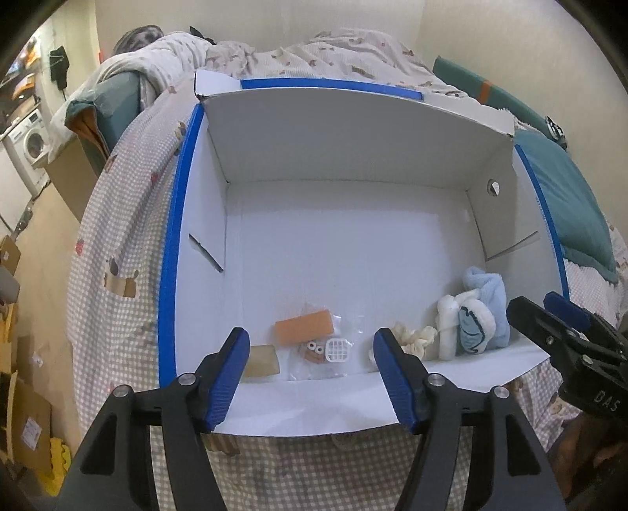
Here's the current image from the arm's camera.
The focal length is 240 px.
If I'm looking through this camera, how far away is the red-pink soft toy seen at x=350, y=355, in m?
Red-pink soft toy not found
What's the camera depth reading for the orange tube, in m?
Not in the image
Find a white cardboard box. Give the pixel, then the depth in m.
x=353, y=137, 0.210 metres
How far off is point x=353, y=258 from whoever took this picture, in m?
0.248
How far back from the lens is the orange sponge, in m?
0.210
